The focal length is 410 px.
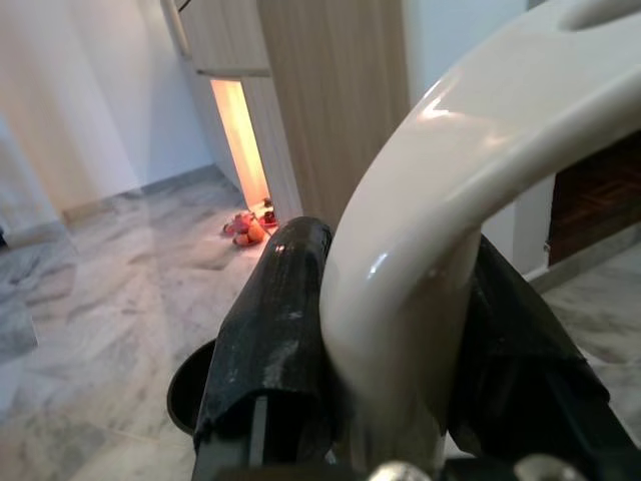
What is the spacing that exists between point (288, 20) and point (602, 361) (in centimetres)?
117.4

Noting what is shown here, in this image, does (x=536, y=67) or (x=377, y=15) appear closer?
(x=536, y=67)

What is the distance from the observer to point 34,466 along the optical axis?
3.471ft

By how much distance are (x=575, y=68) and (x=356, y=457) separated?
0.069m

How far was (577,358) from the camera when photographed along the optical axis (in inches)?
2.92

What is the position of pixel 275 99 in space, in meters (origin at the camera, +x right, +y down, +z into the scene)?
(-0.130, -0.381, 1.123)

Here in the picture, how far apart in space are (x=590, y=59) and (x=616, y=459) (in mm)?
89

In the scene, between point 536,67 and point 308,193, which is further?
point 308,193

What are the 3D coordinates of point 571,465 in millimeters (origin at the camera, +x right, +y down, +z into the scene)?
(43, 39, 70)

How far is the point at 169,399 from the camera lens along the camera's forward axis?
2.790ft

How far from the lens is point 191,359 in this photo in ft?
3.008

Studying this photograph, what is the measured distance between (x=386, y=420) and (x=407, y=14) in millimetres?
1307

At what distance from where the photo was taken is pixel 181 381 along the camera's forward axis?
89.3cm

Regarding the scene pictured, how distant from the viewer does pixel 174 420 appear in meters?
0.827

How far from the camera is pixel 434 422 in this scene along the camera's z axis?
6.8 cm

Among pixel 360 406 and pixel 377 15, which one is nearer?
pixel 360 406

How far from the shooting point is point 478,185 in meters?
0.061
